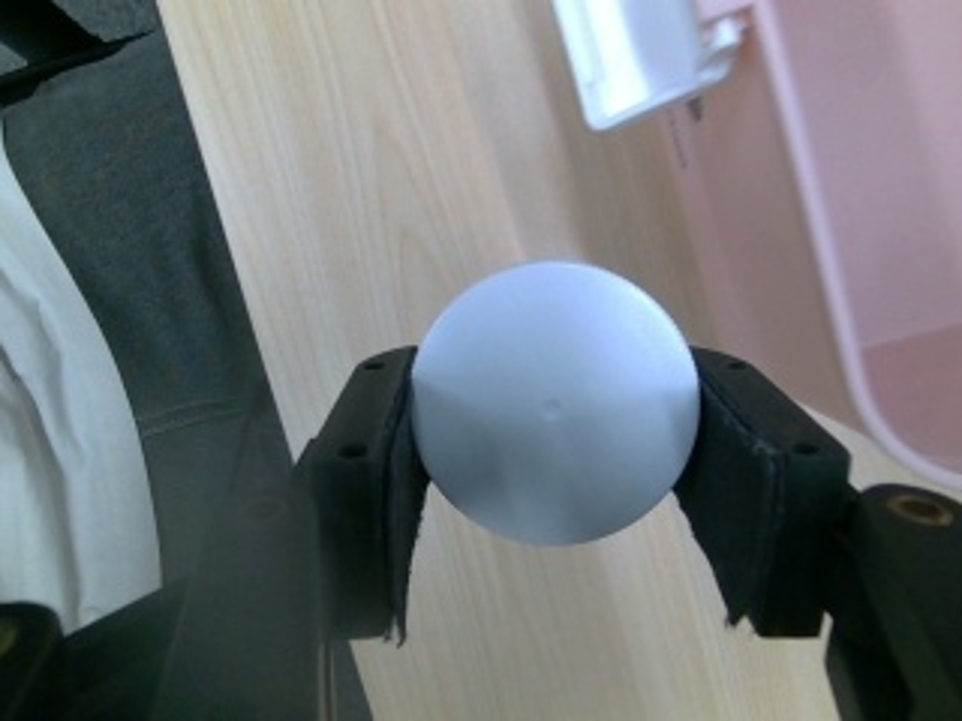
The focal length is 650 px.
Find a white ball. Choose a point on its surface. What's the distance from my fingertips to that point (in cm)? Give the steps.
Where the fingertips would meet: pixel (540, 410), depth ≈ 11.2 cm
White ball: pixel (554, 377), depth ≈ 8.9 cm
Ahead = object depth - fingertip depth = 8.9 - 11.2 = -2.3 cm
Right of the fingertips ≈ 0.0 cm
Down from the fingertips ≈ -0.6 cm
Distance = √(ahead² + right² + down²) = √((-2.3)² + 0.0² + (-0.6)²) = 2.4 cm
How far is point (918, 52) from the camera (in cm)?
22.0
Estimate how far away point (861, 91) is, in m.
0.223
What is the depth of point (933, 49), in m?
0.219
